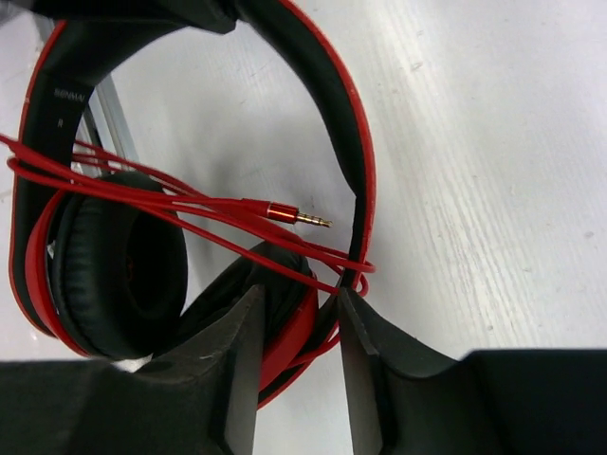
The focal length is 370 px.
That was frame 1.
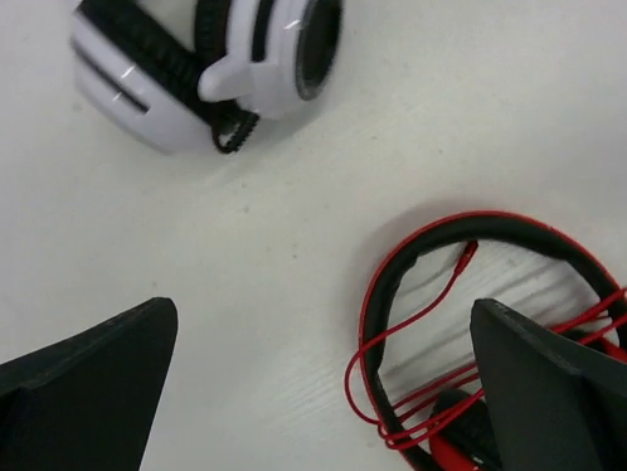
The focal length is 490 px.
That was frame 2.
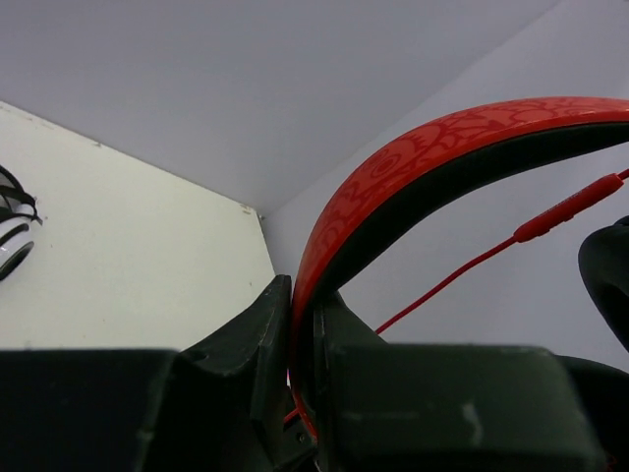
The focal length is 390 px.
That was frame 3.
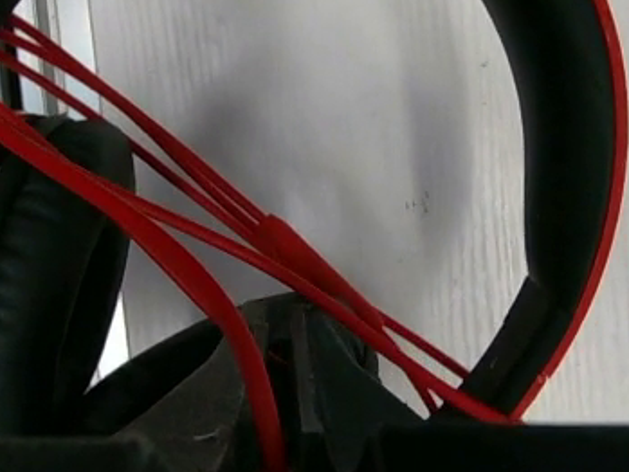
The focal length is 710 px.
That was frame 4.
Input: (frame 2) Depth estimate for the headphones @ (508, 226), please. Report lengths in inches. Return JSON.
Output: {"estimate_in": 11.2}
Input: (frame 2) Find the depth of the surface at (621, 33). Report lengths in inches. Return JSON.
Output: {"estimate_in": 11.8}
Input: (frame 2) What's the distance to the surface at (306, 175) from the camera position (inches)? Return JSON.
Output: {"estimate_in": 13.1}
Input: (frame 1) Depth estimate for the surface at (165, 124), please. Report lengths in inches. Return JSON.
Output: {"estimate_in": 10.8}
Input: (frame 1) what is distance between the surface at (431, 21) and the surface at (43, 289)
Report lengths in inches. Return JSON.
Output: {"estimate_in": 10.0}
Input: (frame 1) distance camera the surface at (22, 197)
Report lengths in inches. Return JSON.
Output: {"estimate_in": 6.5}
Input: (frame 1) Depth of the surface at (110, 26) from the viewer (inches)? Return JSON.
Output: {"estimate_in": 6.0}
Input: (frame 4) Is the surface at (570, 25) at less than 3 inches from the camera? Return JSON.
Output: {"estimate": false}
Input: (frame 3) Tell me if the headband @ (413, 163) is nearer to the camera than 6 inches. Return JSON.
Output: {"estimate": true}
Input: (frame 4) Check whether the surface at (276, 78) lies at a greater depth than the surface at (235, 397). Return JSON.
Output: {"estimate": true}
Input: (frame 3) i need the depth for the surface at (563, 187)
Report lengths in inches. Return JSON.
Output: {"estimate_in": 28.2}
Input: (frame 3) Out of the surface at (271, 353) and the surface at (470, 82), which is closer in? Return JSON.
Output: {"estimate": "surface at (271, 353)"}
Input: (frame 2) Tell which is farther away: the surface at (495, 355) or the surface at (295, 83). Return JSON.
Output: {"estimate": "surface at (295, 83)"}
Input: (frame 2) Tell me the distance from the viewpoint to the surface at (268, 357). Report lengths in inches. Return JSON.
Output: {"estimate_in": 13.7}
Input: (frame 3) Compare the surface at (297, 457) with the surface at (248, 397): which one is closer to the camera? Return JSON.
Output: {"estimate": "surface at (248, 397)"}
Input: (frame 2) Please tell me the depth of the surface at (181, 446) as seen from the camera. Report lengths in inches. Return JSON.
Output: {"estimate_in": 14.3}
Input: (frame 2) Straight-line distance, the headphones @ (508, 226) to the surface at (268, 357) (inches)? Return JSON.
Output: {"estimate_in": 7.2}
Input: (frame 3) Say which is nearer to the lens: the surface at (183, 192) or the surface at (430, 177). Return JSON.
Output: {"estimate": "surface at (430, 177)"}
